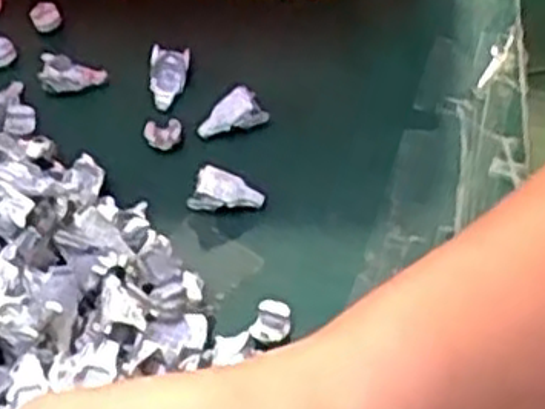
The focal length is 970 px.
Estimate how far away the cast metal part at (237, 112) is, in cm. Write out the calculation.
Edges: (199, 136), (256, 97)
Actual size ~ 3.3 cm
Apparent size = sqrt((256 - 199)**2 + (136 - 97)**2) = 69 px
Distance from the camera = focal length * actual size / apparent size = 970 * 3.3 / 69 = 46.4 cm
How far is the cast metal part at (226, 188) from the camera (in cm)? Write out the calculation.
Edges: (195, 184), (263, 207)
Actual size ~ 3.2 cm
Apparent size = sqrt((263 - 195)**2 + (207 - 184)**2) = 72 px
Distance from the camera = focal length * actual size / apparent size = 970 * 3.2 / 72 = 43.1 cm
